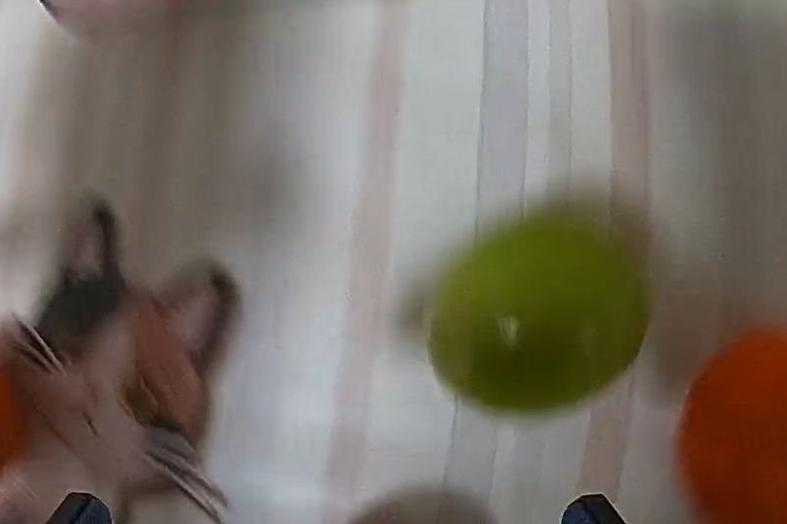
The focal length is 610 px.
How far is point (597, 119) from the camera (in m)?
0.184
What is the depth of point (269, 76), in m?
0.223
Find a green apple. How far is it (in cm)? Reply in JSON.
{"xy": [543, 311], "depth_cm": 14.6}
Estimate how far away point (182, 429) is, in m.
0.235
